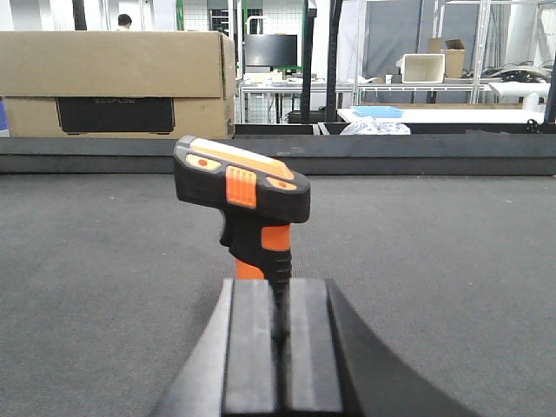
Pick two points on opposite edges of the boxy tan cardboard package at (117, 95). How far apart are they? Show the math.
Physical span ~ 21.6 cm
Edges: (117, 32), (117, 136)
Span in the image = 136 - 32 = 104 px
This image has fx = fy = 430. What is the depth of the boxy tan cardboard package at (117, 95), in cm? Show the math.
Depth = focal length * physical span / span in the image = 430 * 21.6 / 104 = 89.3 cm
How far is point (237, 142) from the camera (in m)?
0.92
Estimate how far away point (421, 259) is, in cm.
54.3
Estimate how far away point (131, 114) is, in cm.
93.7
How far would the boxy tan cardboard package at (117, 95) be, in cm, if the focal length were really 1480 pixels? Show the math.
Depth = focal length * physical span / span in the image = 1480 * 21.6 / 104 = 307.4 cm
